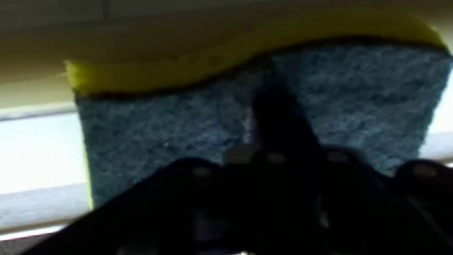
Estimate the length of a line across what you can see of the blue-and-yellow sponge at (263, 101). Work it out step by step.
True span ≈ 11.2 cm
Edges: (80, 123), (448, 80)
Apparent span = √((448 - 80)² + (123 - 80)²) = 371 px
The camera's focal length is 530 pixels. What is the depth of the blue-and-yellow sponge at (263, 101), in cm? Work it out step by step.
Distance = focal length · true span / apparent span = 530 · 11.2 / 371 = 16.0 cm
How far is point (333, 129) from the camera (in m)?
0.171
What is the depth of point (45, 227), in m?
0.297
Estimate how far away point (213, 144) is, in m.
0.171
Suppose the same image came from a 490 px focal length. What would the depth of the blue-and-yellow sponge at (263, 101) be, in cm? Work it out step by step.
Distance = focal length · true span / apparent span = 490 · 11.2 / 371 = 14.8 cm
